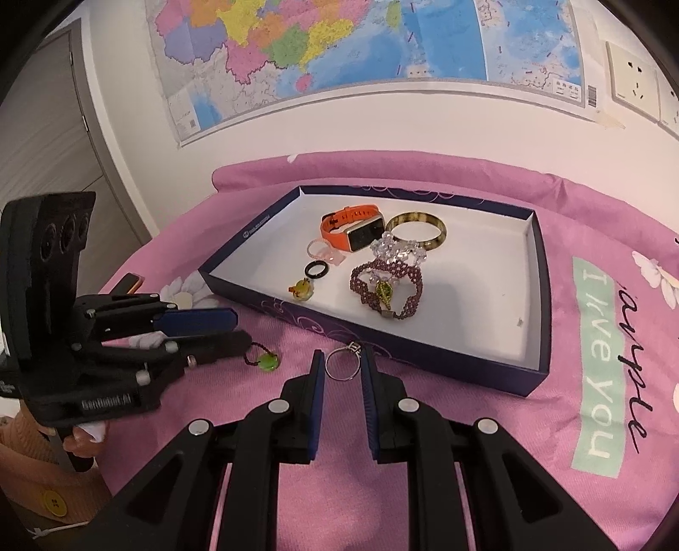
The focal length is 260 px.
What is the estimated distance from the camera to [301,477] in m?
0.119

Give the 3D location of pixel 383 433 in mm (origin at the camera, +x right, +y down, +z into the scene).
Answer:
(13, 42, 70)

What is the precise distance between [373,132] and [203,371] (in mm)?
376

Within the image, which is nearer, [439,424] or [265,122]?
[439,424]

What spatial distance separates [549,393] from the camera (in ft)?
0.377

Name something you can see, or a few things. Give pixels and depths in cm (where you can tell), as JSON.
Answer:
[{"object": "wall map", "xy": [340, 51]}, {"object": "small yellow charm", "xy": [302, 290], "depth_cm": 21.2}, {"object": "thin silver ring", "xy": [343, 363]}, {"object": "purple beaded bracelet", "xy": [385, 289]}, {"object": "orange watch", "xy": [354, 231], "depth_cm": 23.2}, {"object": "pale pink ring", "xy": [324, 251]}]

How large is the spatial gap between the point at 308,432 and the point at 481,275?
0.186m

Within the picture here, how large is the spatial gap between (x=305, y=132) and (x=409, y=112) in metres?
0.189

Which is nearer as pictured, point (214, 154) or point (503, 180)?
point (503, 180)

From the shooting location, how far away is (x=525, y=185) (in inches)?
9.76

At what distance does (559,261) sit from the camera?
0.183 meters

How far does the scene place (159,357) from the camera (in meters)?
0.102

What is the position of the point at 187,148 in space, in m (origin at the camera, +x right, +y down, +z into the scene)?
(-0.441, -0.418, 0.565)

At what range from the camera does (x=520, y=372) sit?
107 mm

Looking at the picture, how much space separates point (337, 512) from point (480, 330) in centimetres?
14.6

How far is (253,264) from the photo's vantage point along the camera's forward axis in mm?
265

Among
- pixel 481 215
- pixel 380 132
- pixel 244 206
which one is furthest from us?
pixel 244 206

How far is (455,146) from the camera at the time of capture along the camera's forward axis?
0.288 m
